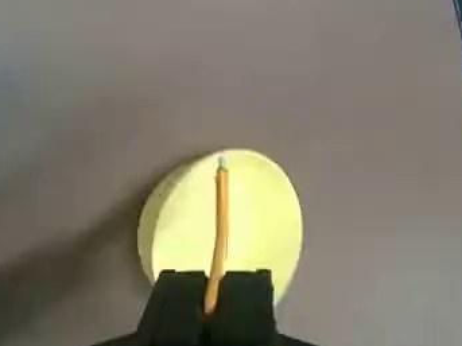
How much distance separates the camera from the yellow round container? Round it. 14 inches
